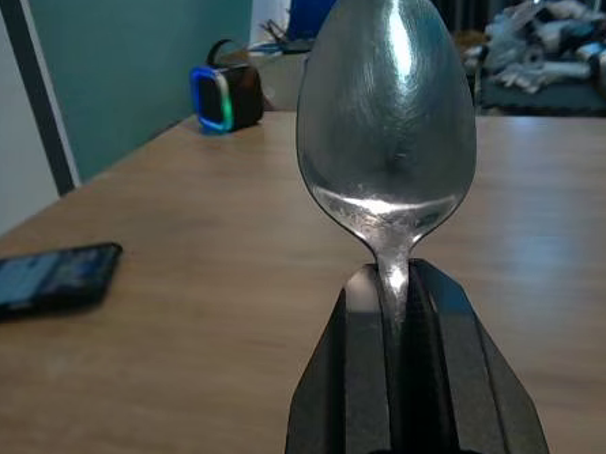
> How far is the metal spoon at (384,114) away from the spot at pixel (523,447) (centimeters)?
7 centimeters.
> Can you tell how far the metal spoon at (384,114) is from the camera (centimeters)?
12 centimeters.
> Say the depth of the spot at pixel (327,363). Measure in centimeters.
8 centimeters.
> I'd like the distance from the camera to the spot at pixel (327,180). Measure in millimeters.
129 millimeters.
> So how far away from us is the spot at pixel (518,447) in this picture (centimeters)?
7 centimeters.
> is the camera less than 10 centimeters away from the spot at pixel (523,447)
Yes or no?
Yes.
